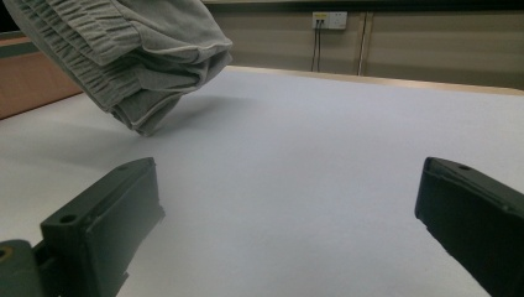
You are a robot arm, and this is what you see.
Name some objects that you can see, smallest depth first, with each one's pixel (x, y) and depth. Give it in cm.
- brown cardboard box: [27, 82], 37.1 cm
- white wall socket: [338, 20], 135.4 cm

